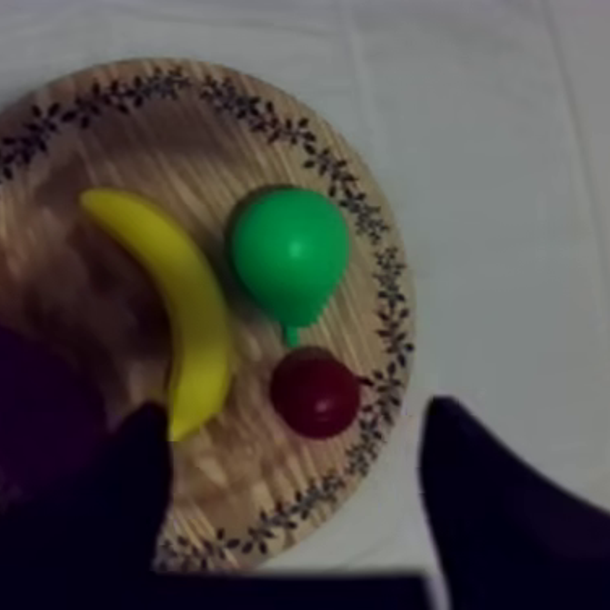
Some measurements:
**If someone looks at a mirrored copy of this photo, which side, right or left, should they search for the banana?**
Right.

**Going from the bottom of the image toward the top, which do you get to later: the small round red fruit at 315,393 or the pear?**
The pear.

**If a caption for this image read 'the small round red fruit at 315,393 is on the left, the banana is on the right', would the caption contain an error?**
Yes.

